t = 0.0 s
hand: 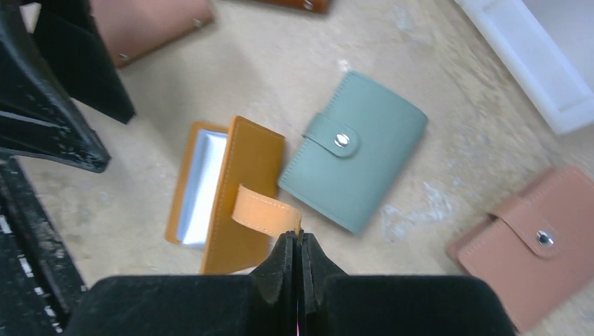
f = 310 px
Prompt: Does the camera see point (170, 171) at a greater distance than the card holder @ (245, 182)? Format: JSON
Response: {"result": true}

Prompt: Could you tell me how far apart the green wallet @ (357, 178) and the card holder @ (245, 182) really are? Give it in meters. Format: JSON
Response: {"result_m": 0.081}

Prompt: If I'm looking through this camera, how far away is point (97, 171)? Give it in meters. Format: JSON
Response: {"result_m": 0.194}

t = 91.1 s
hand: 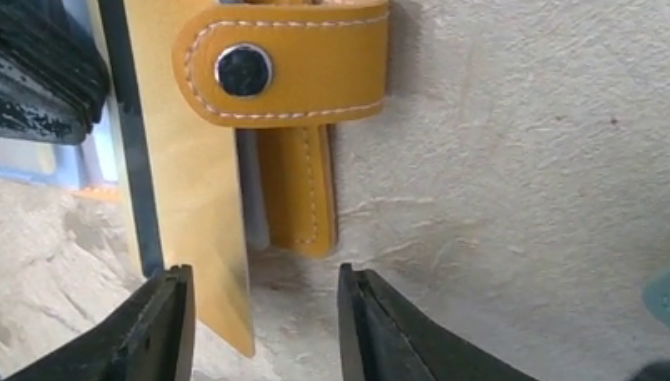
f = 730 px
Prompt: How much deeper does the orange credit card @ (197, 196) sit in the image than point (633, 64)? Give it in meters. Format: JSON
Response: {"result_m": 0.035}

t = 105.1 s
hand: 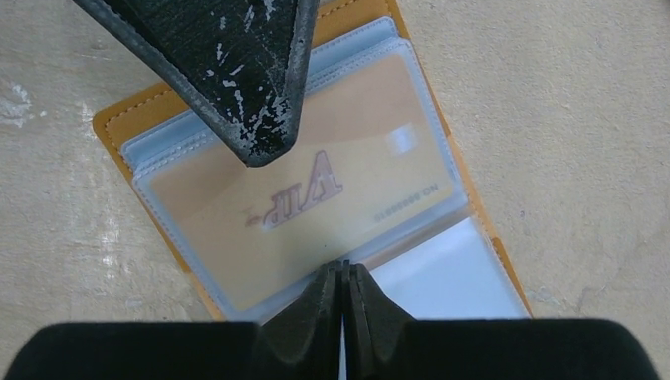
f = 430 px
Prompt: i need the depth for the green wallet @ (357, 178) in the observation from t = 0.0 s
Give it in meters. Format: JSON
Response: {"result_m": 0.223}

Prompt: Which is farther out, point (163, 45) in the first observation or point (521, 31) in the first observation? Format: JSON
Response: {"result": "point (163, 45) in the first observation"}

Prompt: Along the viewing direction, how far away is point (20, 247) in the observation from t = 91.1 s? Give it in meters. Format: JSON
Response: {"result_m": 0.232}

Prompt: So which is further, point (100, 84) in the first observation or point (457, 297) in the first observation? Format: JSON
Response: {"result": "point (100, 84) in the first observation"}

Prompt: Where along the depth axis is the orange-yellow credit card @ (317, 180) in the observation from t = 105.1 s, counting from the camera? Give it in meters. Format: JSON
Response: {"result_m": 0.141}

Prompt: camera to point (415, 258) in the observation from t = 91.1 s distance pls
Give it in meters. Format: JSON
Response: {"result_m": 0.159}

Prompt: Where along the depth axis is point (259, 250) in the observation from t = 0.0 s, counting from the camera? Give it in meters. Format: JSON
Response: {"result_m": 0.233}

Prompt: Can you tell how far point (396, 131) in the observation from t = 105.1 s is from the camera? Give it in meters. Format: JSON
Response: {"result_m": 0.143}

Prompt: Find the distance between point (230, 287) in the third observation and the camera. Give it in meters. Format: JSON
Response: {"result_m": 0.142}

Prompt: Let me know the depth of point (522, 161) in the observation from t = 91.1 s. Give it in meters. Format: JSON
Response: {"result_m": 0.138}

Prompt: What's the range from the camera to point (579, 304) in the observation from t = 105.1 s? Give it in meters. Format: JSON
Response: {"result_m": 0.179}

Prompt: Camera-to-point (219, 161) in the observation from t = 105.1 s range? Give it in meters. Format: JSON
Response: {"result_m": 0.132}

